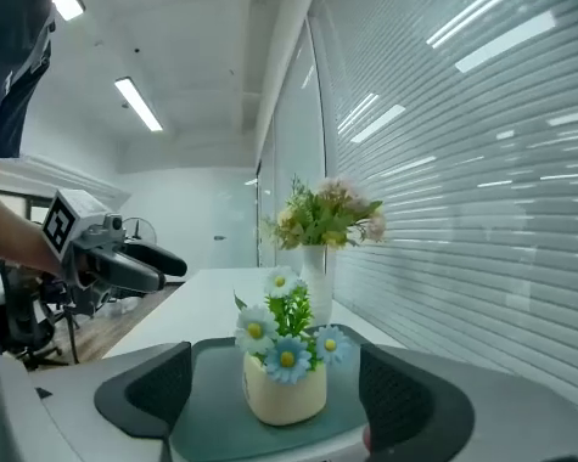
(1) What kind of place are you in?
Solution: A bright white office or workshop
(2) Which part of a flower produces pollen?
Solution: The anther, part of the stamen
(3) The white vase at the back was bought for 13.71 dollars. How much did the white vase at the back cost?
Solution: 13.71 dollars
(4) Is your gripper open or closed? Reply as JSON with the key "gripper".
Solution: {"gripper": "open"}
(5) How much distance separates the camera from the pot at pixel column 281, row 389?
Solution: It's 138 millimeters away.
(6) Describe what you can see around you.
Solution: A small cream pot of white and blue daisies stands on a dark grey-green tray between two black-padded gripper fingers, with a white vase of mixed flowers behind it on a long white surface. Another gripper device with a black-and-white square marker is held out at the left, beside a person's arm. Glass panels with white blinds line the right side, and bright ceiling lights shine overhead.
